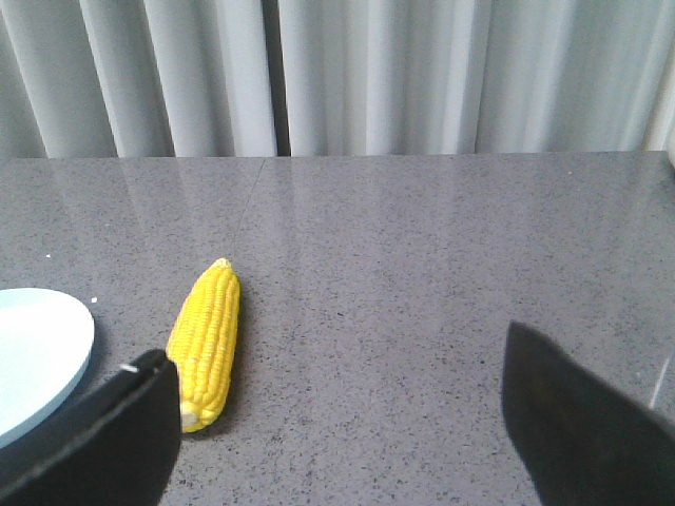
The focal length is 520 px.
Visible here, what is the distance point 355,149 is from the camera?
77.2 centimetres

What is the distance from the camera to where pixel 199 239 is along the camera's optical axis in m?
0.58

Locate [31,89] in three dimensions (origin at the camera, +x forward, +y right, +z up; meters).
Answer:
(0.732, -0.423, 0.212)

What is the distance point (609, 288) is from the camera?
0.48 m

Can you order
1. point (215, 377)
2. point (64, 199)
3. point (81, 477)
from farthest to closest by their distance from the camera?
point (64, 199)
point (215, 377)
point (81, 477)

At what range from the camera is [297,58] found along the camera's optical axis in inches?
27.62

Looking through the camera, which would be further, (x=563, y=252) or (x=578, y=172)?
(x=578, y=172)

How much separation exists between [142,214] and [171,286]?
162mm

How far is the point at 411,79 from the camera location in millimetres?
717

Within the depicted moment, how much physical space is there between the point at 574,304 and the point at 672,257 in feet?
0.46

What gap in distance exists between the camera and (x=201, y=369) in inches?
13.86

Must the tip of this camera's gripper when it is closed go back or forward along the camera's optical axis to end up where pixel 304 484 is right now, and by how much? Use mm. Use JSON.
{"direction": "forward", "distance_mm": 210}

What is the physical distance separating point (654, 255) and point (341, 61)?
1.460 feet

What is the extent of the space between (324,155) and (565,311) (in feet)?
1.44

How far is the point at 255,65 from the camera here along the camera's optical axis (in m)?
0.71

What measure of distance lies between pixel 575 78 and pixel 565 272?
0.34m

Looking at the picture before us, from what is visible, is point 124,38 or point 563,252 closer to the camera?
point 563,252

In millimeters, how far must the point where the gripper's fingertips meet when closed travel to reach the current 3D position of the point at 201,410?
255

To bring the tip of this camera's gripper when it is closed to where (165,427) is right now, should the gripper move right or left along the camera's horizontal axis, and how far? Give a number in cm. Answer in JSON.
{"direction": "left", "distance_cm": 3.7}

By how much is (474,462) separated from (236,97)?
0.57 metres

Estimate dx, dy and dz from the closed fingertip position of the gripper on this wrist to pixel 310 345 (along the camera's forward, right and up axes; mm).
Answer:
(315, -23, -55)

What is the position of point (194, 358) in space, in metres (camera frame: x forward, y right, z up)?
(0.358, -0.096, -0.081)

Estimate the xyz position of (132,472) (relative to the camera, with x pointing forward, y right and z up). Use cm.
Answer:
(9.2, -3.6, -4.1)

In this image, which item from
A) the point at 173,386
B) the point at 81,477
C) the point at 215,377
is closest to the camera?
the point at 81,477

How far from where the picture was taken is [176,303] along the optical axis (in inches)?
19.02

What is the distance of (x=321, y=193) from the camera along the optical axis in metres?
0.67

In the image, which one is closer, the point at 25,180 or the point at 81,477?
the point at 81,477
